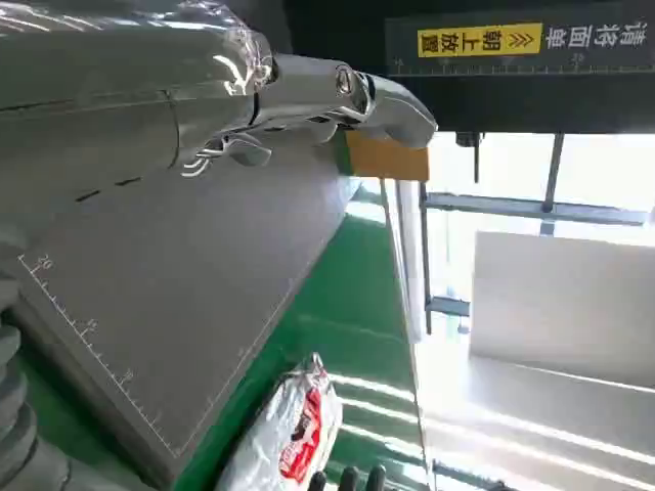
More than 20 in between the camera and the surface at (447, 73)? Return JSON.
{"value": false}
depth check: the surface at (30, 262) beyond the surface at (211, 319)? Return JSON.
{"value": false}
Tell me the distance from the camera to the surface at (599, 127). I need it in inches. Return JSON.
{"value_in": 12.6}
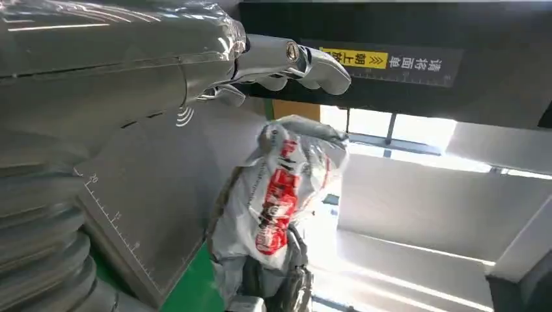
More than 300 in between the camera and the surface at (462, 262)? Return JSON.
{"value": false}
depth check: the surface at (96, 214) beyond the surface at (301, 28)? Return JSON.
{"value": false}
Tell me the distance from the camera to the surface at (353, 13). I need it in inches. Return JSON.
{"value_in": 12.7}
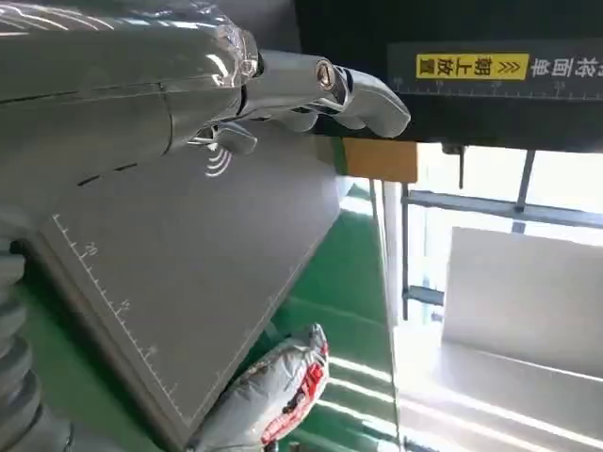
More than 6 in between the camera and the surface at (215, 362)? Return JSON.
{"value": true}
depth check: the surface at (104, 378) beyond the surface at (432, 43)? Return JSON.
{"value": false}
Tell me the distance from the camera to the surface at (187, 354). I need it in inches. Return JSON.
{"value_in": 11.6}
